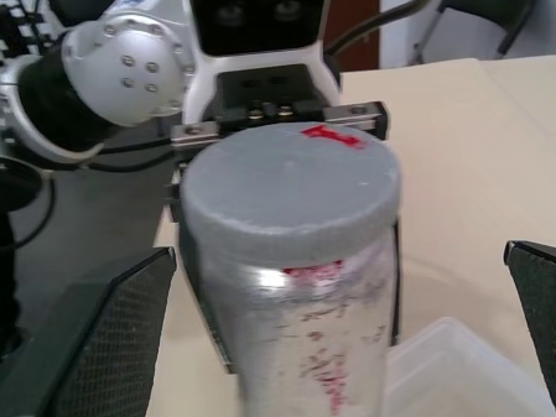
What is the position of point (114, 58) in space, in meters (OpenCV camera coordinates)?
(-0.079, -0.072, 0.241)

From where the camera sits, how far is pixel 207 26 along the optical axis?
0.15 meters

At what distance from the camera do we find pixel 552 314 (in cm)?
8.3

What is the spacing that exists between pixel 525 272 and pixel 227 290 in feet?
0.20

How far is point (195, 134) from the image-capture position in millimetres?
166

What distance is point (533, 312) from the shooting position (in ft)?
0.30

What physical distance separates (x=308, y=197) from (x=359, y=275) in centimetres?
1.9

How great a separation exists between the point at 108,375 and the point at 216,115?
117 millimetres

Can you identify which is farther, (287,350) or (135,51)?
(135,51)

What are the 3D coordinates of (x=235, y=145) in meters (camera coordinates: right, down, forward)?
(-0.010, -0.015, 0.118)

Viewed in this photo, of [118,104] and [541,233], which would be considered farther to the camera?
[541,233]

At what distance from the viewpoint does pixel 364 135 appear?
4.65 inches

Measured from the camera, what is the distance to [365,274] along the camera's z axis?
10.0 centimetres

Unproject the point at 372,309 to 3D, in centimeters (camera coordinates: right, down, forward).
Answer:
(2.1, 2.3, 10.7)

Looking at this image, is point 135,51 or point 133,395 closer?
point 133,395

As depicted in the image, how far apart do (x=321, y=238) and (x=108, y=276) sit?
37 millimetres

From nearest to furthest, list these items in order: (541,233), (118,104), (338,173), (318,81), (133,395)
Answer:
1. (133,395)
2. (338,173)
3. (318,81)
4. (118,104)
5. (541,233)

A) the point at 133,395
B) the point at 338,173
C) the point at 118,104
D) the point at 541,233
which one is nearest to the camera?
the point at 133,395

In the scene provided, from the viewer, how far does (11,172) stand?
289mm

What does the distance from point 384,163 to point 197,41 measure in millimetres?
86

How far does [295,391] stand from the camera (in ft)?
0.37

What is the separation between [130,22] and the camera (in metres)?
0.23

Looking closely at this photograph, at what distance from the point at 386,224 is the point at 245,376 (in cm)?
5.2
